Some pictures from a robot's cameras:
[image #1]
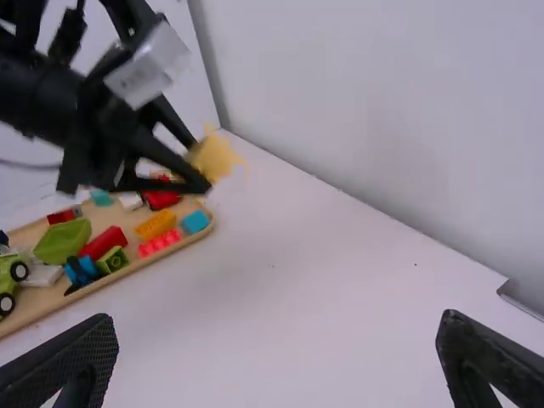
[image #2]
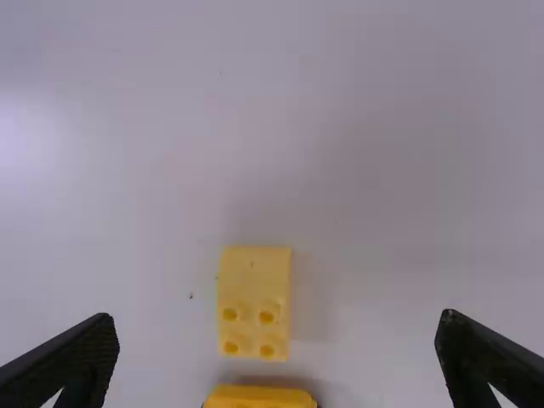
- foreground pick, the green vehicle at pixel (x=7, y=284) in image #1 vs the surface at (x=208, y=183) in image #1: the surface at (x=208, y=183) in image #1
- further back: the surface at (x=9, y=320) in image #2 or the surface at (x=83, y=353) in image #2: the surface at (x=9, y=320) in image #2
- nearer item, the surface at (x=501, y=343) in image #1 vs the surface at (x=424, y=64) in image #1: the surface at (x=501, y=343) in image #1
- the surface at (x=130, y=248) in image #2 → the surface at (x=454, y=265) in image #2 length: 14.9 cm
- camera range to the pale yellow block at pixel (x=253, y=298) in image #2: 13.6 cm
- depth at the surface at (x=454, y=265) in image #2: 14.0 cm
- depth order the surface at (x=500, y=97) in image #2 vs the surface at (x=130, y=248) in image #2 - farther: the surface at (x=130, y=248) in image #2
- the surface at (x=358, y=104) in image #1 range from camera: 47.2 cm
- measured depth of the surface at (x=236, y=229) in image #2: 15.2 cm
